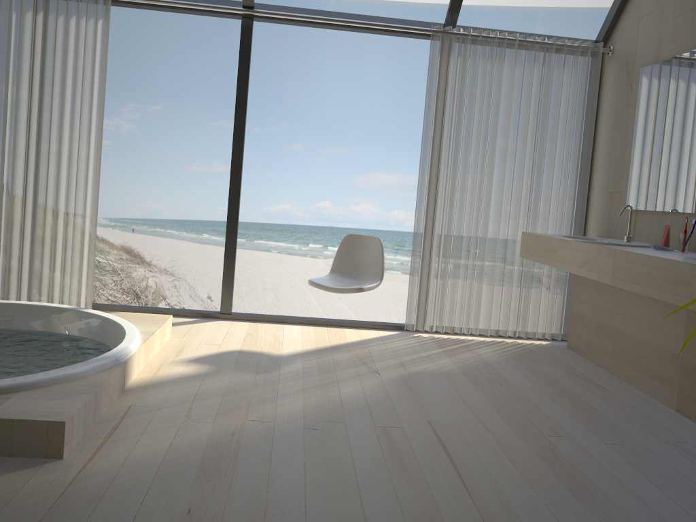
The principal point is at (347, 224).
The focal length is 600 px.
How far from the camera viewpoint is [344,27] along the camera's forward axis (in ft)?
13.4

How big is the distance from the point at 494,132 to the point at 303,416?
2.46 m

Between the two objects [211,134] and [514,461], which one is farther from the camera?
[211,134]

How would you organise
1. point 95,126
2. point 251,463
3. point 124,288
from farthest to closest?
1. point 124,288
2. point 95,126
3. point 251,463

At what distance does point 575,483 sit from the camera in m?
2.08

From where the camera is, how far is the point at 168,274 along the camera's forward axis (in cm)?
1385

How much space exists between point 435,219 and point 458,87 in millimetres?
914

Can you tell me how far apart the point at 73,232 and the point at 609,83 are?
3716mm

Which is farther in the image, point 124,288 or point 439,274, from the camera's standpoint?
point 124,288

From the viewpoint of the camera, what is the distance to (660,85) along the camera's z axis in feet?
11.4

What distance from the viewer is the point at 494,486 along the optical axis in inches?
78.7

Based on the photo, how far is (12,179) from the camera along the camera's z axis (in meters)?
3.86

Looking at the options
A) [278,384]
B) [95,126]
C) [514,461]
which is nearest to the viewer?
[514,461]

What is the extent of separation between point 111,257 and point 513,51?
447 inches

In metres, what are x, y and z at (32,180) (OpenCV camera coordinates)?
(-2.05, -0.29, 3.90)

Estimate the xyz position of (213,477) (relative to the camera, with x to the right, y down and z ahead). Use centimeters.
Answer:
(-43, 80, 190)

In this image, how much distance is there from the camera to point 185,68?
13.6 meters

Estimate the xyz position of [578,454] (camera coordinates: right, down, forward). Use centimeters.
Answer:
(89, 89, 233)

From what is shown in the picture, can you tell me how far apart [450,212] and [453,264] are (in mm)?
363

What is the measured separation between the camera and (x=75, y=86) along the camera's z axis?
3.84 m

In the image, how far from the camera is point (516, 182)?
13.6ft

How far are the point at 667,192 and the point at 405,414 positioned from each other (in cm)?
197

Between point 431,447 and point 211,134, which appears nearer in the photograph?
point 431,447
